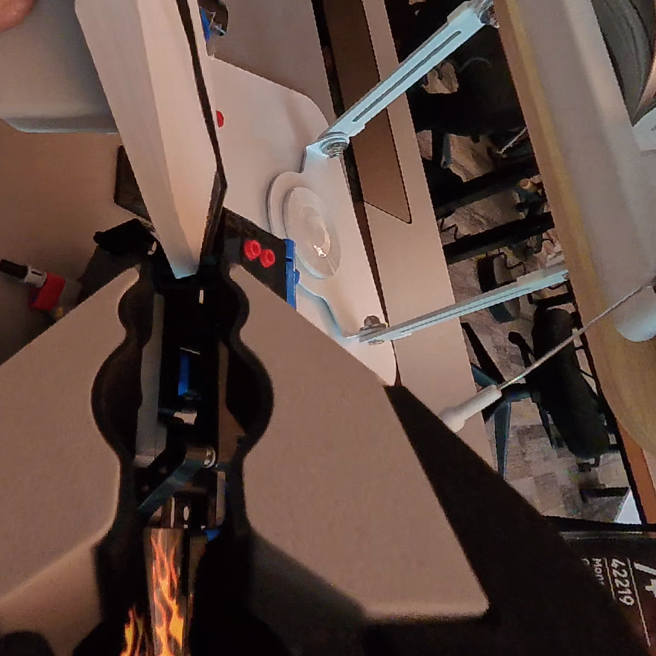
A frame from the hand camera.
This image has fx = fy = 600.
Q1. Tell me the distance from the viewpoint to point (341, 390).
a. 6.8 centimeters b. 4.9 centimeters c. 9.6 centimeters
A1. c.

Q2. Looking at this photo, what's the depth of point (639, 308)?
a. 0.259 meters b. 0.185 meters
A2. a.

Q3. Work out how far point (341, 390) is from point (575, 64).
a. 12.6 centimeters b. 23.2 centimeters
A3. b.

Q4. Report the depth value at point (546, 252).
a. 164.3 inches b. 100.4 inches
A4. a.

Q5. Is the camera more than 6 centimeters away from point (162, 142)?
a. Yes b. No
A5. a.

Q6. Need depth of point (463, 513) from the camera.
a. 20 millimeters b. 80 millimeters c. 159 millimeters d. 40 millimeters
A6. b.

